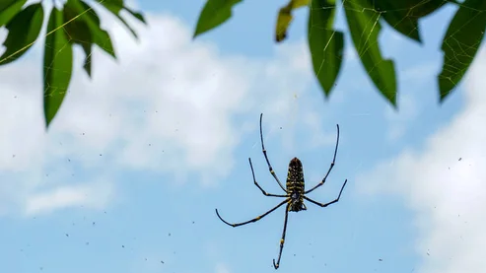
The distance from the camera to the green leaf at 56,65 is 0.916 m.
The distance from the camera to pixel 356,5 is 0.871 m.
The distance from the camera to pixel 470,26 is 0.856 m.
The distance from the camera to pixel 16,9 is 0.895 m.
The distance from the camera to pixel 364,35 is 0.888 m.
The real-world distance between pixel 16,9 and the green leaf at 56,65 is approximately 0.063 m.
